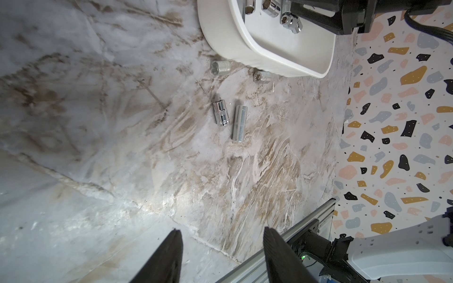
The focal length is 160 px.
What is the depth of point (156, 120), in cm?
16.1
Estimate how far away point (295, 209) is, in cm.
41.6
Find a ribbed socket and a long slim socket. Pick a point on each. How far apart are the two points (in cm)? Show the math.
Ribbed socket: pixel (221, 113), depth ≈ 19.7 cm
Long slim socket: pixel (240, 123), depth ≈ 22.0 cm
Offset across the image ≈ 2.7 cm
Depth offset = 22.0 - 19.7 = 2.3 cm
Straight-line distance = √(offset across the image² + depth offset²) = √(2.7² + 2.3²) = 3.5 cm
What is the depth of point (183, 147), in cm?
18.5
